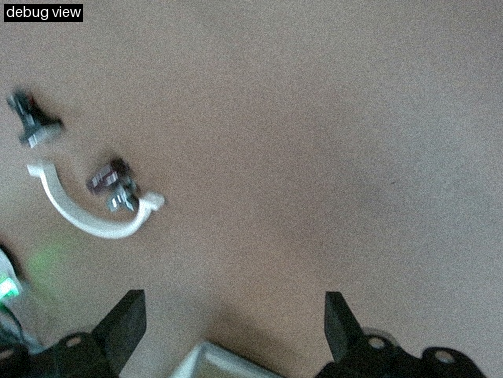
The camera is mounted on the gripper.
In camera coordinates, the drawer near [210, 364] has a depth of 59.1 cm.
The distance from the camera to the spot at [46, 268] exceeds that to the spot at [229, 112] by 22.2 cm.
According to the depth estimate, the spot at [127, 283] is 55.4 cm from the camera.
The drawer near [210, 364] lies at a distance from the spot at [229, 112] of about 49.2 cm.
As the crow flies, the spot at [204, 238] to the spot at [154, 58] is 25.5 cm.
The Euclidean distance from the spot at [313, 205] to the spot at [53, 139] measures 37.0 cm.
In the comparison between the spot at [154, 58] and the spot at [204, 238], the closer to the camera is the spot at [154, 58].
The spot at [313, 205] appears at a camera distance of 40.0 cm.
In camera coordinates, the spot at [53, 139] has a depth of 42.1 cm.
